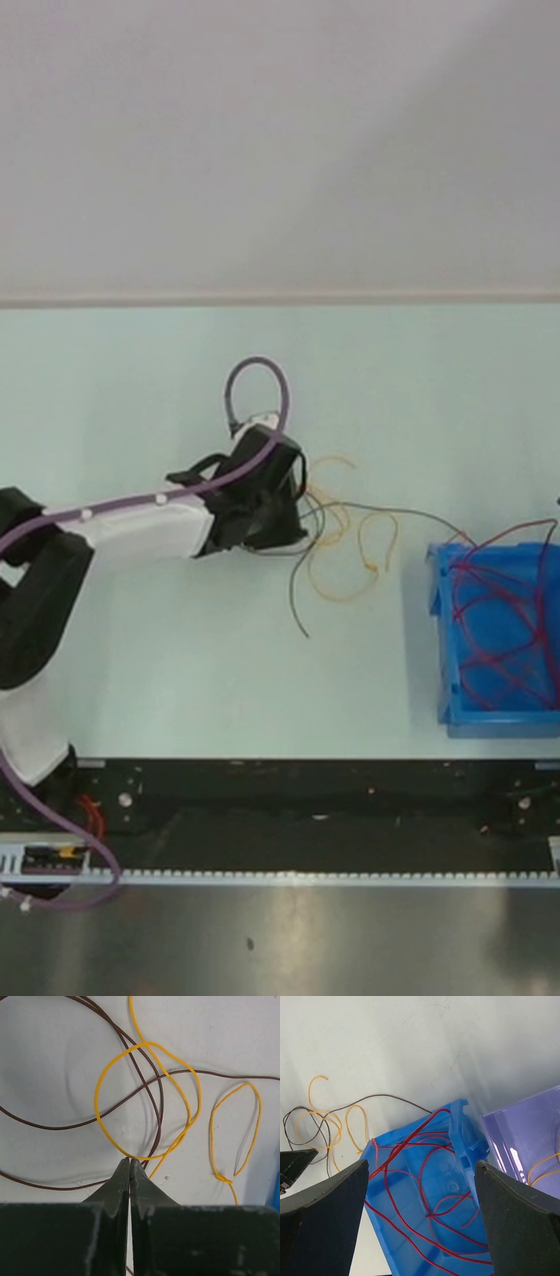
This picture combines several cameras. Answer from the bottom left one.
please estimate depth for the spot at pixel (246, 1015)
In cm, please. ~17.8 centimeters
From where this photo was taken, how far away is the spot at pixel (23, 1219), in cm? ~3.2 centimeters
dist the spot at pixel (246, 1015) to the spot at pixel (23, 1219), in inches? ~8.1 inches
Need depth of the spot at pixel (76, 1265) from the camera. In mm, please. ~29 millimeters
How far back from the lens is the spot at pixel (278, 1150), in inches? ~9.3 inches
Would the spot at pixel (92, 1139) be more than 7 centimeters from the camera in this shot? yes
